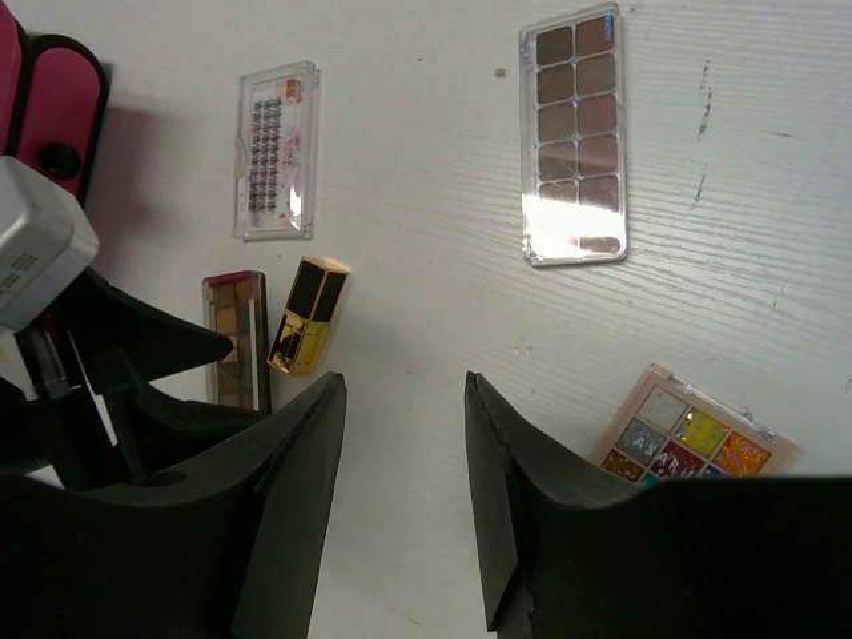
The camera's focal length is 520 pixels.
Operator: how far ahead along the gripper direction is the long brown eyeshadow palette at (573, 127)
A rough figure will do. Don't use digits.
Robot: one hundred seventy-four millimetres
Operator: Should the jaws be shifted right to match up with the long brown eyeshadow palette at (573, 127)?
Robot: yes
